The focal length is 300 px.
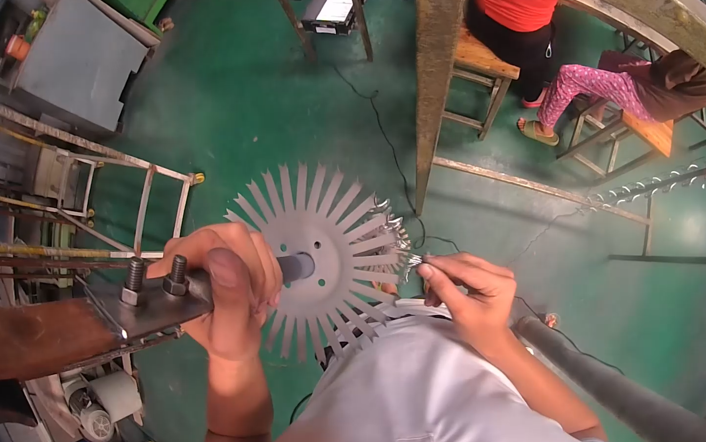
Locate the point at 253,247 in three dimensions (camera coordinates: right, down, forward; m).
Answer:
(-0.061, 0.016, 0.177)

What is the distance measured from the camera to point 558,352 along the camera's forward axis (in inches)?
32.75

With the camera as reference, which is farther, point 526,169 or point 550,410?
point 526,169

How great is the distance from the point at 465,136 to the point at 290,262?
1.395 metres

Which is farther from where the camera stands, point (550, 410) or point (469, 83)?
point (469, 83)

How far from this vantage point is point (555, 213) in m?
1.398

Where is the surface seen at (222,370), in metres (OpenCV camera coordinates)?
(-0.115, 0.124, 0.216)

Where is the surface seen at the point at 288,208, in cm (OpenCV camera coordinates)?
(-6.9, -1.3, 31.8)

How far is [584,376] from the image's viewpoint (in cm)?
62.5

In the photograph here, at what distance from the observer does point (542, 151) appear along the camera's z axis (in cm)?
140.8

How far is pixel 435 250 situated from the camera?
56.30 inches

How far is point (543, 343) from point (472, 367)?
95.5cm

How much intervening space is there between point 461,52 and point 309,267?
3.254 ft

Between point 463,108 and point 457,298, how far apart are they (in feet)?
4.619

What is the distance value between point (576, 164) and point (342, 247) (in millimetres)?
1605

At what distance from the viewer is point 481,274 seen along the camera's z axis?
284 millimetres

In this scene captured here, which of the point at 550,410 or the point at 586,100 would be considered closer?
the point at 550,410

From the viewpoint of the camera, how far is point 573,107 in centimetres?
138.2

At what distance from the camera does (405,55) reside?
144.9 centimetres

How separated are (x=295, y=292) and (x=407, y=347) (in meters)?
0.144

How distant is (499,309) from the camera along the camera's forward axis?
0.914 ft
